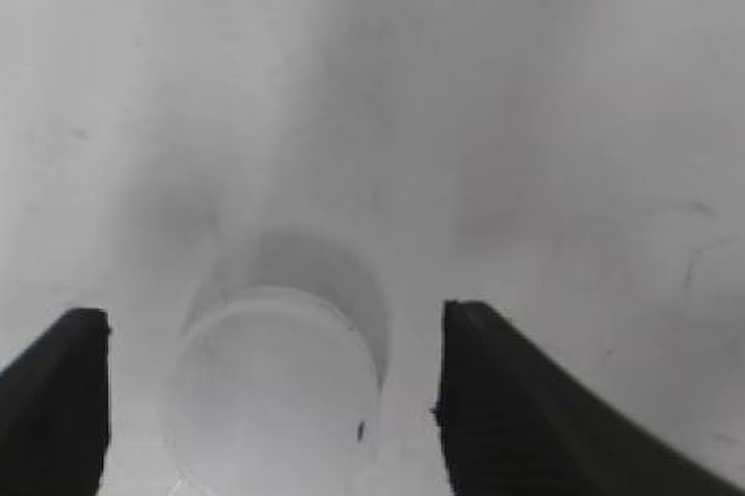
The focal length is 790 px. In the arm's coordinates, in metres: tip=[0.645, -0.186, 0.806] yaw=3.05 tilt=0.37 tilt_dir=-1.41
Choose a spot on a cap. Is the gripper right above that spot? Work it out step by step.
Cap: pixel (277, 390)
Where the gripper would land: (283, 337)
Offset right in the image ≈ -0.001 m
Offset up in the image ≈ -0.009 m
Image right, in the arm's axes = (cos(yaw), sin(yaw)) = (cos(3.05), sin(3.05)) = (-0.996, 0.091)
Image up, in the arm's axes = (-sin(yaw), cos(yaw)) = (-0.091, -0.996)
Move = offset right × image right + offset up × image up = -0.001 × (-0.996, 0.091) + (-0.009) × (-0.091, -0.996) = (0.002, 0.009) m
Target = tip + move = (0.645, -0.186) + (0.002, 0.009) = (0.647, -0.177) m
Distance to move = √(0.002² + 0.009²) = 0.009 m
Lined up (within 0.02 m)? 0.009 < 0.02, so yes
